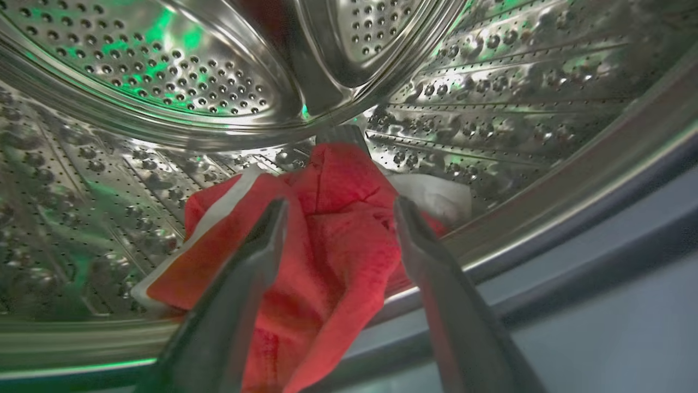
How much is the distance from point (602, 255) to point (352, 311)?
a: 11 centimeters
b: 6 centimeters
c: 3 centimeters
a
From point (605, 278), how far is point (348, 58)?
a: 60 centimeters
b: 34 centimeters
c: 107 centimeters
b
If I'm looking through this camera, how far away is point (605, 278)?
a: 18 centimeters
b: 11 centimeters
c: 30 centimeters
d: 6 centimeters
b
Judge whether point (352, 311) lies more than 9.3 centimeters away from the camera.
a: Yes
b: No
a
